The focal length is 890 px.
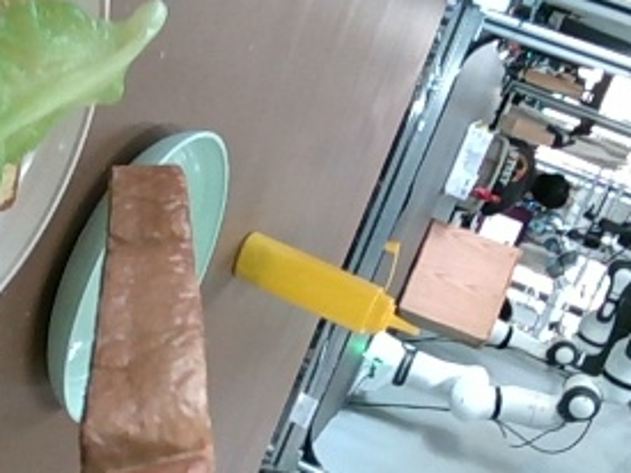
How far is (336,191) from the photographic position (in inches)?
46.89

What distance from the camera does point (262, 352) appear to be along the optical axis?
1.168 meters

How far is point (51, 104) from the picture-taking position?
0.975ft

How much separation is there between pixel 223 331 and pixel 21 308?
462 millimetres

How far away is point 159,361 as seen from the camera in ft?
0.446

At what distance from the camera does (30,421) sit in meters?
0.523

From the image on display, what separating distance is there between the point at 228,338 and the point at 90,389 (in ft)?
2.700

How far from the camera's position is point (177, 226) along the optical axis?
0.551ft

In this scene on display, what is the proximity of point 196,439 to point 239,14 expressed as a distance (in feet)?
1.654

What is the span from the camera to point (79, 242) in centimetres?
47.9

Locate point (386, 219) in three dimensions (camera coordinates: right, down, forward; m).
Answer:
(0.160, -0.038, 2.131)

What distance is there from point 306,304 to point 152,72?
36.7cm

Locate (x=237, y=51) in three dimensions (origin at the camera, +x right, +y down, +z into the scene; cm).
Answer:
(-5.5, -12.7, 61.8)

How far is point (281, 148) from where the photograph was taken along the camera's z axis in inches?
32.79

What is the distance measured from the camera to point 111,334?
0.141m

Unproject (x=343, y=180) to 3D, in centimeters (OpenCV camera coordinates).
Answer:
(3.3, -7.4, 121.5)

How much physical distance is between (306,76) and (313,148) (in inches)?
5.73
